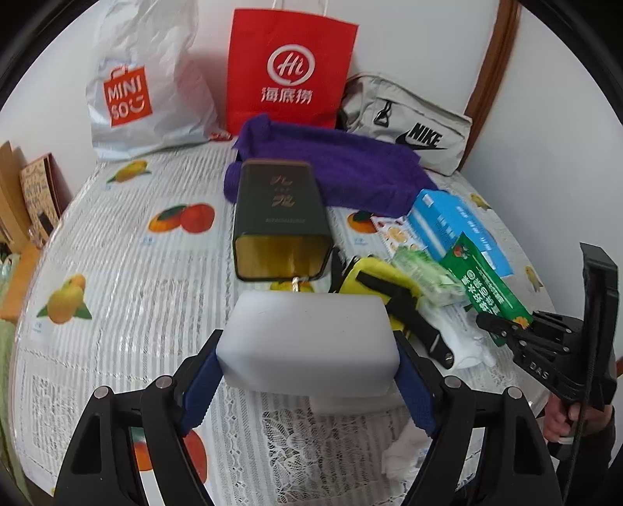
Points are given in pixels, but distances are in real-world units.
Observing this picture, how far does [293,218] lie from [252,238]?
37 millimetres

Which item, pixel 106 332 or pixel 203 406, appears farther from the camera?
pixel 106 332

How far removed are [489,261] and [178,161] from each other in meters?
0.47

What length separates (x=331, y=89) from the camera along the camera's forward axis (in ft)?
1.20

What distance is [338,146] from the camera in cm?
42.9

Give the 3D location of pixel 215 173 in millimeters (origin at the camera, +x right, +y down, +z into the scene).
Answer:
(-136, -144, 316)

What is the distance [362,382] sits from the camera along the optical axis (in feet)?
0.32

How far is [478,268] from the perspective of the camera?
20.6 cm

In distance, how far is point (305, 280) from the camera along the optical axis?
9.06 inches

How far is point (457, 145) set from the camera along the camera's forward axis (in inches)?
17.68

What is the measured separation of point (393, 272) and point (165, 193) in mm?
298

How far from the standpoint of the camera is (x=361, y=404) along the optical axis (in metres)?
0.17

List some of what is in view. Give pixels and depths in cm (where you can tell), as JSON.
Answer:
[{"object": "dark green open box", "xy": [278, 222], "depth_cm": 18.3}, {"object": "white foam block", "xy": [308, 343], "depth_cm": 9.8}, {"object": "red paper bag", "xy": [290, 70], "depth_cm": 32.1}, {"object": "grey Nike bag", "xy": [409, 121], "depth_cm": 40.4}, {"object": "Miniso plastic bag", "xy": [144, 82]}, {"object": "table", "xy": [117, 273], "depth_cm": 19.1}]

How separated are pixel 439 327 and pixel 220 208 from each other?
27.4cm

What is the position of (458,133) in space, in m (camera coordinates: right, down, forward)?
(0.381, -0.345, 0.439)

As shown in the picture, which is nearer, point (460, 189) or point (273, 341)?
point (273, 341)

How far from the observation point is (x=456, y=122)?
42.4cm

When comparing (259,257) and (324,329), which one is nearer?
(324,329)
